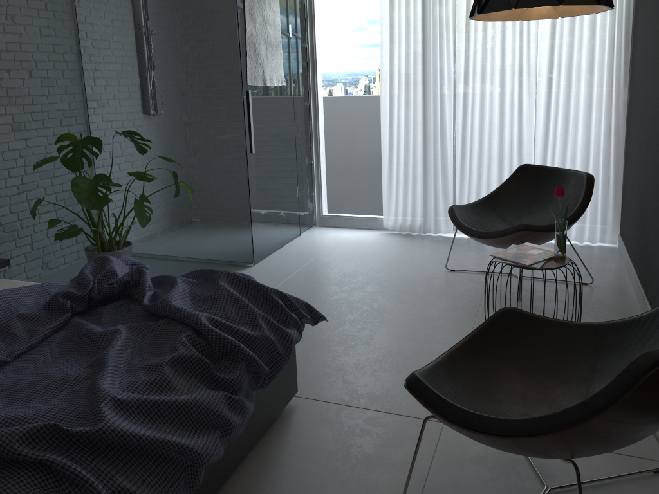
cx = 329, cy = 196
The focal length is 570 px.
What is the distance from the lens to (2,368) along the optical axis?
1.71 m

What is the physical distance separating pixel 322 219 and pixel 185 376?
12.0 ft

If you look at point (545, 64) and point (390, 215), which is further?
point (390, 215)

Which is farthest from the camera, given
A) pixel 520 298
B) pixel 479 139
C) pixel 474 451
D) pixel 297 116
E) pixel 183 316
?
pixel 297 116

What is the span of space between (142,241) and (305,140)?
1.60 metres

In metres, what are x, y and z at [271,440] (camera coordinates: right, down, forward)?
(-0.22, 0.91, 2.13)

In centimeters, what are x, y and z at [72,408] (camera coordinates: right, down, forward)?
(-64, 53, 141)

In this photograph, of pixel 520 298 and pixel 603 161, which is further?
pixel 603 161

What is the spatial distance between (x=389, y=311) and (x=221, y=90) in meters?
1.92

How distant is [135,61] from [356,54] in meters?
1.81

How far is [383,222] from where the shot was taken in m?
5.03

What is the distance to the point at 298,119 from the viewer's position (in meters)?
4.83

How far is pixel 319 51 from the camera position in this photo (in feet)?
16.4

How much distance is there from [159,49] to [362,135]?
1.84 metres

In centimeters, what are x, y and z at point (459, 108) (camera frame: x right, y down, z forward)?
(104, -70, 455)

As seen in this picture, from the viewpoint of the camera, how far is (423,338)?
2.92 m

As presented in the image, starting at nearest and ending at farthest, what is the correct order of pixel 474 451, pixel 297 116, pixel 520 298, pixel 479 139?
pixel 474 451 → pixel 520 298 → pixel 479 139 → pixel 297 116

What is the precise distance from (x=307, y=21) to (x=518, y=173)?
2.21 m

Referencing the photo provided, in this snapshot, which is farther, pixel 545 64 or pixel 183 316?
pixel 545 64

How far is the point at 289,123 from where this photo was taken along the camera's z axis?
4.65 m

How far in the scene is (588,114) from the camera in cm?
417

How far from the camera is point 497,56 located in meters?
4.39

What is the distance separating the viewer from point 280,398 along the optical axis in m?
2.23
